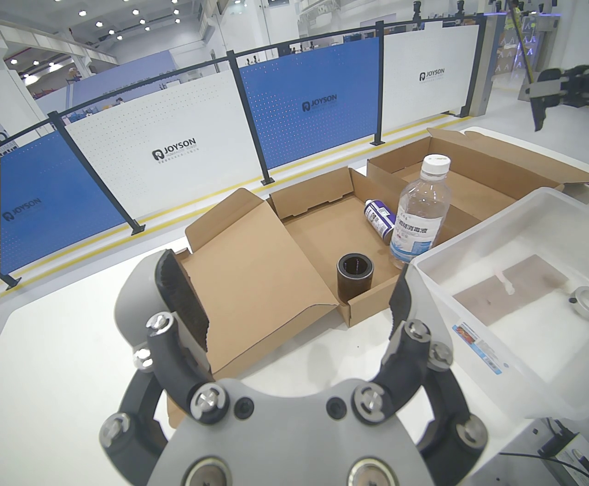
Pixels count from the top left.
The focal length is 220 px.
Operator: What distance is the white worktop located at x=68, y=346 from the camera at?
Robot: 393 mm
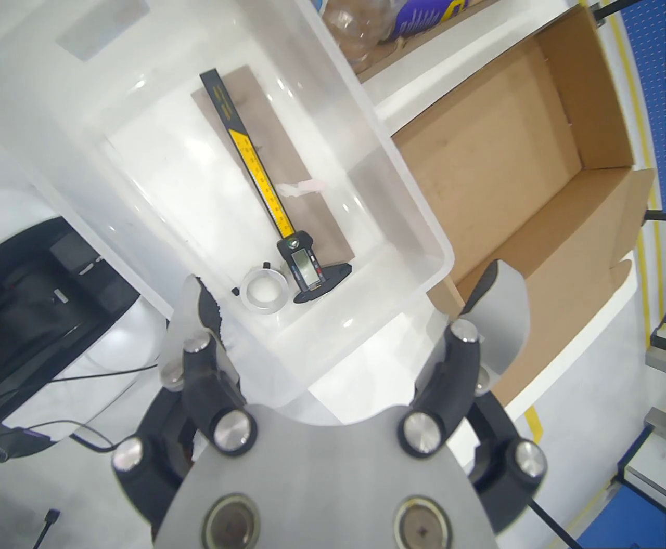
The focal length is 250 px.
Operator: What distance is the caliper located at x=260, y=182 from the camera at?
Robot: 238 mm
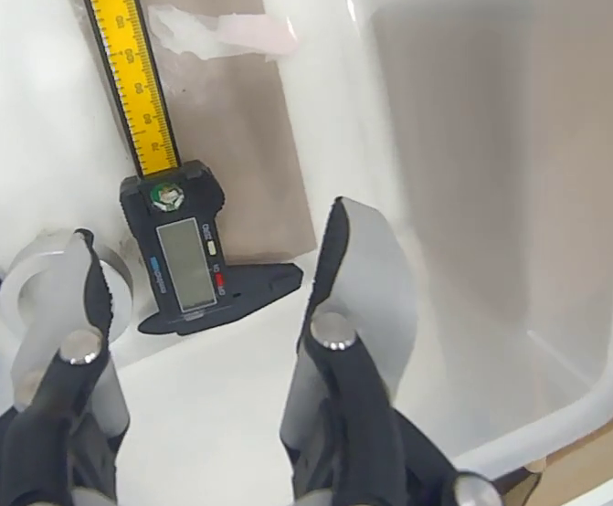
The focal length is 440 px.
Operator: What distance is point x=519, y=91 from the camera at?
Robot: 113 mm
